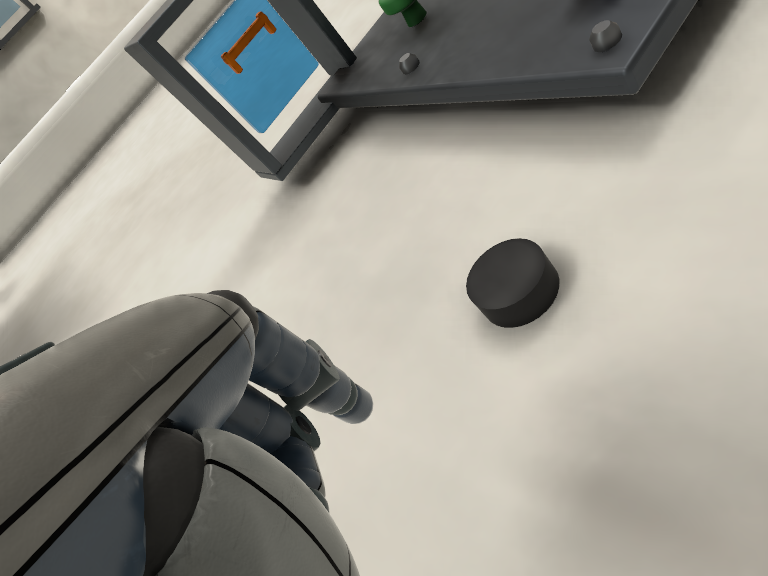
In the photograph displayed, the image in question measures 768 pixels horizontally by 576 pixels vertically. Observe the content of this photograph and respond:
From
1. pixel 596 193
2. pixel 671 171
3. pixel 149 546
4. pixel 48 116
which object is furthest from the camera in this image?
pixel 48 116

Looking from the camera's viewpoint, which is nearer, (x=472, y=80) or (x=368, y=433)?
(x=368, y=433)

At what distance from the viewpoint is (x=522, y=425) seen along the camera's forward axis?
0.25 m

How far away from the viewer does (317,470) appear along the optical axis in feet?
0.50

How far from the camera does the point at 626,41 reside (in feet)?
0.98

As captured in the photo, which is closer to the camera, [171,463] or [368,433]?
[171,463]

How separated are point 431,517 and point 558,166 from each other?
21.1 centimetres

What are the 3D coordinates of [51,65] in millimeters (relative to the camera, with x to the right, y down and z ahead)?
(-3798, -2541, 6362)

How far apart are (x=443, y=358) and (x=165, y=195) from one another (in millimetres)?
626

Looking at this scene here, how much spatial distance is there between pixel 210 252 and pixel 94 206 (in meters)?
0.59

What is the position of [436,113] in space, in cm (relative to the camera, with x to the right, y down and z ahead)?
(4.3, -14.4, 45.8)

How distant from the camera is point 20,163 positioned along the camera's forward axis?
1.25 m

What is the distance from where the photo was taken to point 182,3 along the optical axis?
1.422 ft

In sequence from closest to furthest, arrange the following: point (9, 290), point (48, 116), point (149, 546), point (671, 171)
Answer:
point (149, 546), point (671, 171), point (9, 290), point (48, 116)

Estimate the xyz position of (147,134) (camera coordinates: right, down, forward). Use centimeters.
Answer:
(-47.4, -30.8, 111.6)

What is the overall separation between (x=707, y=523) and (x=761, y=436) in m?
0.04

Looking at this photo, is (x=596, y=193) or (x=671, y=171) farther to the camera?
(x=596, y=193)

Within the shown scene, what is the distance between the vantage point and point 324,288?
16.15 inches

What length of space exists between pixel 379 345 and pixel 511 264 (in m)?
0.10

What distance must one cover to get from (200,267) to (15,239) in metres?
0.98

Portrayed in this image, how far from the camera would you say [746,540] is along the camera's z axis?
17.9cm

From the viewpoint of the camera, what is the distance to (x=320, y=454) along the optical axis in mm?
316

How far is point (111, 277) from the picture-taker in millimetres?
730
